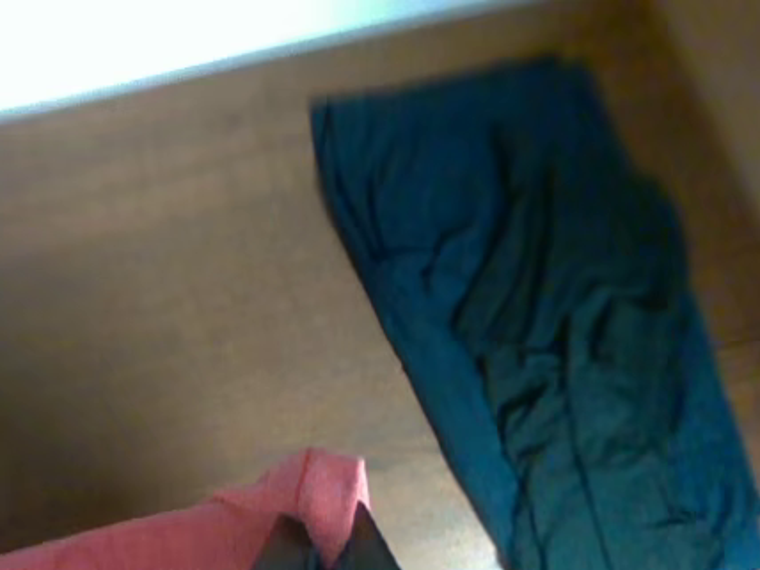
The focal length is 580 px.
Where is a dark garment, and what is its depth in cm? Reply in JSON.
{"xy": [510, 231], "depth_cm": 53.6}
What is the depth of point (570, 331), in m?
0.50
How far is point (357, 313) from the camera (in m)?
0.53
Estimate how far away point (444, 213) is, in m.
0.54
